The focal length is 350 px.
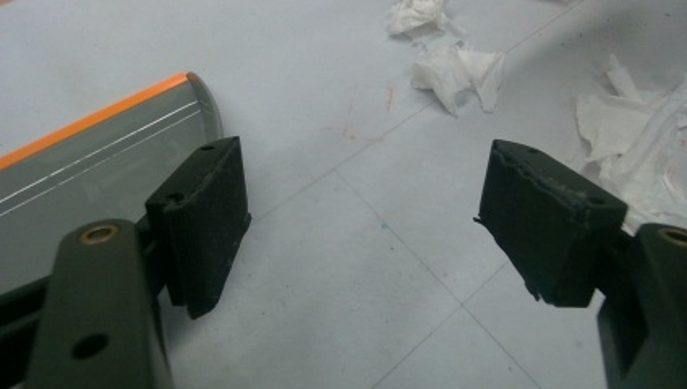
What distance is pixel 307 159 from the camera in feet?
0.64

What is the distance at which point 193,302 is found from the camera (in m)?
0.08

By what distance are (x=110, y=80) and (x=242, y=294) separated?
0.18 meters

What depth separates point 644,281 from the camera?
6.2 centimetres

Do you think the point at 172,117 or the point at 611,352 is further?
the point at 172,117

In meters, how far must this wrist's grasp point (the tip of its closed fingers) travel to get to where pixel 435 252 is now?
0.08

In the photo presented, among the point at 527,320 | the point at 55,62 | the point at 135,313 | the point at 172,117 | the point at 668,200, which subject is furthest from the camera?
the point at 55,62

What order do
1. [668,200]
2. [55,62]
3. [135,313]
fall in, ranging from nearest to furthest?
[135,313]
[668,200]
[55,62]

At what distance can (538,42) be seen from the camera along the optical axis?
0.763 feet

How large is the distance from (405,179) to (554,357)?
0.334 ft

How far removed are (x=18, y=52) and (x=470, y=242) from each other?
327mm

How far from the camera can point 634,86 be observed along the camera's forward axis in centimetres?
20.5

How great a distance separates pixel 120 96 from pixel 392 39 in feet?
0.60

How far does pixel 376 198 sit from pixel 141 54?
197mm

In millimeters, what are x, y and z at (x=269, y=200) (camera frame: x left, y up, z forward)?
(39, -3, 184)

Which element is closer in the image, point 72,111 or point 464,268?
point 464,268

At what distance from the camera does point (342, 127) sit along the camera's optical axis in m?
0.21

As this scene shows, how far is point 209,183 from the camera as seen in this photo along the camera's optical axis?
0.269 ft

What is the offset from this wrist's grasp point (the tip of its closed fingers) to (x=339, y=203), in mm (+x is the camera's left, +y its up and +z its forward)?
(7, -9, 74)

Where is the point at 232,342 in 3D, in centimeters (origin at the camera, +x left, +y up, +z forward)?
(4.8, -6.4, 15.1)

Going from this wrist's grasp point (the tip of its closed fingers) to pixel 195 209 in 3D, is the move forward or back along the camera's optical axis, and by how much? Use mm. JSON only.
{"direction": "back", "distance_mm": 33}

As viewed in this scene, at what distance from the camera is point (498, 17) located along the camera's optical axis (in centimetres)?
24.7

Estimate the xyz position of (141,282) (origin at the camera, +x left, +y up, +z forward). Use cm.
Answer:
(3.5, -1.5, 6.1)

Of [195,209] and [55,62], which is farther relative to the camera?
[55,62]

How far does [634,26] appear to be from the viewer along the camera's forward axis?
0.24 meters

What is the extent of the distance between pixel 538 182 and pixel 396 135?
0.12m

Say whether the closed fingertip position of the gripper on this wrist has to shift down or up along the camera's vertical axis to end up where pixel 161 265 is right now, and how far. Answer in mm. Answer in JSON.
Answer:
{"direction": "down", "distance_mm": 20}
